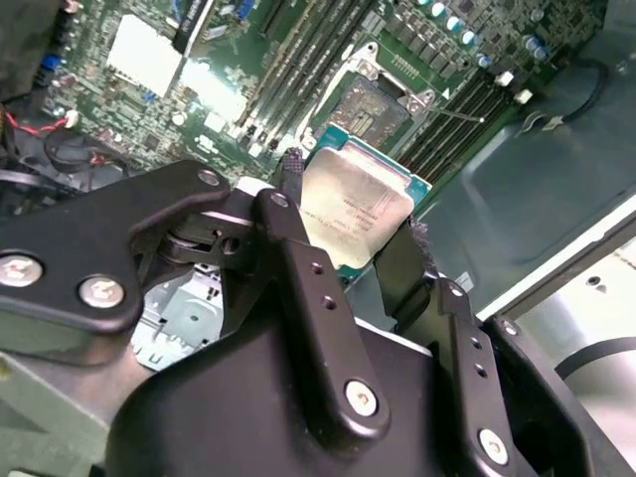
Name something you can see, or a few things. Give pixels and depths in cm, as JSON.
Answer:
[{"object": "cpu", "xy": [363, 195], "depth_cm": 14.2}]

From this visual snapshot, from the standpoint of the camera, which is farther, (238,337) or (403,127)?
(403,127)

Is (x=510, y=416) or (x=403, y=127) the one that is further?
(x=403, y=127)

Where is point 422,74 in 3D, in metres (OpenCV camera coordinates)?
(0.078, -0.119, 0.287)

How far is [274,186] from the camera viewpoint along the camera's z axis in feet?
0.429

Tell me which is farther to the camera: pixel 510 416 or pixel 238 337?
pixel 510 416

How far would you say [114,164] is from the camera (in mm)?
337

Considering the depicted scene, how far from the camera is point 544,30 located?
0.880ft

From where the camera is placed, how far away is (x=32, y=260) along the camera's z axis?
0.196 feet

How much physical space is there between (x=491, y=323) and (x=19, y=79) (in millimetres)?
318

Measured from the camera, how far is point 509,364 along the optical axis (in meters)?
0.103

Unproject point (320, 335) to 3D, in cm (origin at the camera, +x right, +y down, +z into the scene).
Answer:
(0.1, 1.7, 6.9)

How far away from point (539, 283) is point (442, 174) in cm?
14.7

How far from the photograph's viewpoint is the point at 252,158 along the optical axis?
0.331 metres

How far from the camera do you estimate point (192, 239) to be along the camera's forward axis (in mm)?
101

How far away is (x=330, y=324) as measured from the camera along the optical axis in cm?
7.3

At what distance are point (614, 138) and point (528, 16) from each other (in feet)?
0.368

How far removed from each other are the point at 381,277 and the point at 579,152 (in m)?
0.164
